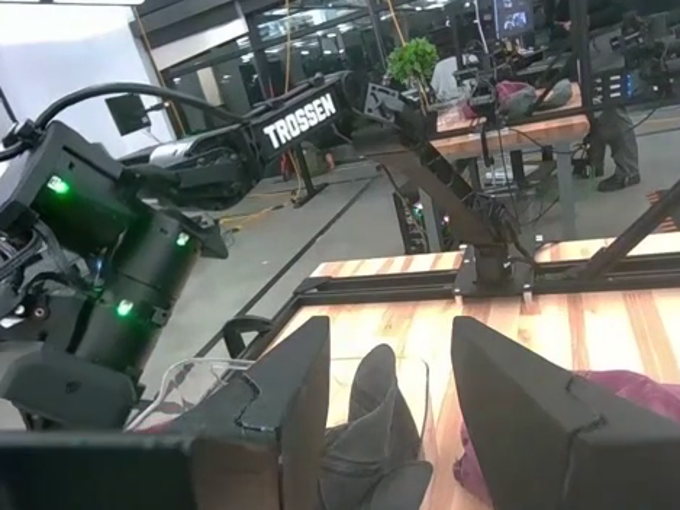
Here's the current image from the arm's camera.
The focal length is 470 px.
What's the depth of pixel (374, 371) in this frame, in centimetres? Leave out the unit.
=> 36
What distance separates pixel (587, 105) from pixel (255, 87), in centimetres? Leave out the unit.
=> 413
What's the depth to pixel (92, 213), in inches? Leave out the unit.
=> 12
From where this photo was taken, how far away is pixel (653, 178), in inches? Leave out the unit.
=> 122
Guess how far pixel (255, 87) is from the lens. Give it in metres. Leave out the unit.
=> 5.28
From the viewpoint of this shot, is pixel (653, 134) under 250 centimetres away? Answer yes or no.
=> no
